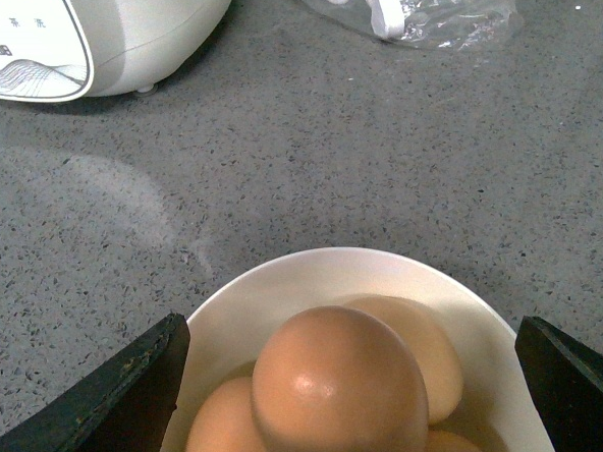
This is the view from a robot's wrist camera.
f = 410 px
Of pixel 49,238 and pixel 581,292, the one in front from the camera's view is pixel 581,292.
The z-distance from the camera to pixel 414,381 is 8.4 centimeters.
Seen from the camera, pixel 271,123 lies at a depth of 26.8 centimeters.
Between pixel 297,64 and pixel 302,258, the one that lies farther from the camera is pixel 297,64.
